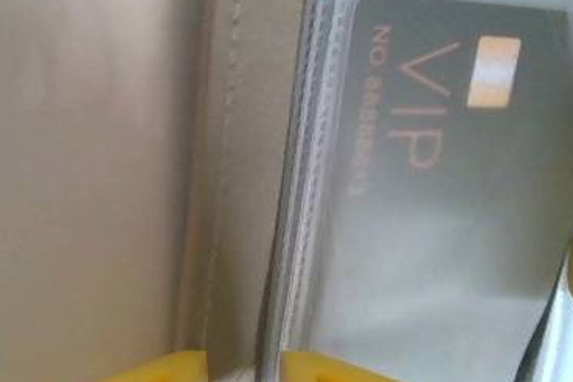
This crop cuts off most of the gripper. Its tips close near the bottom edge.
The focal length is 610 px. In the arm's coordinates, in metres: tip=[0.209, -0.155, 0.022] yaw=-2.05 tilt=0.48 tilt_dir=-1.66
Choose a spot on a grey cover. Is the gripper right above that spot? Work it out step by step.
Grey cover: at (249, 92)
Going straight down, the gripper lands at: (238, 372)
Gap right in the picture ≈ 0.002 m
Gap up in the picture ≈ 0.045 m
Picture right, in the arm's axes = (cos(yaw), sin(yaw)) = (cos(-2.05), sin(-2.05)) = (-0.461, -0.887)
Picture up, in the arm's axes = (-sin(yaw), cos(yaw)) = (0.887, -0.461)
Move = gap right · picture right + gap up · picture up = 0.002 · (-0.461, -0.887) + 0.045 · (0.887, -0.461) = (0.039, -0.023) m
Goal = tip + move = (0.209, -0.155) + (0.039, -0.023) = (0.248, -0.178) m
Distance to move = √(0.039² + (-0.023)²) = 0.045 m
Lined up (within 0.02 m)? 0.045 ≥ 0.02, so no
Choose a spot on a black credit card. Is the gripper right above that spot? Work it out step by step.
Black credit card: at (435, 185)
Going straight down, the gripper lands at: (238, 372)
Gap right in the picture ≈ 0.032 m
Gap up in the picture ≈ 0.028 m
Picture right, in the arm's axes = (cos(yaw), sin(yaw)) = (cos(-2.05), sin(-2.05)) = (-0.461, -0.887)
Picture up, in the arm's axes = (-sin(yaw), cos(yaw)) = (0.887, -0.461)
Move = gap right · picture right + gap up · picture up = 0.032 · (-0.461, -0.887) + 0.028 · (0.887, -0.461) = (0.010, -0.041) m
Goal = tip + move = (0.209, -0.155) + (0.010, -0.041) = (0.219, -0.196) m
Distance to move = √(0.010² + (-0.041)²) = 0.042 m
Lined up (within 0.02 m)? 0.042 ≥ 0.02, so no
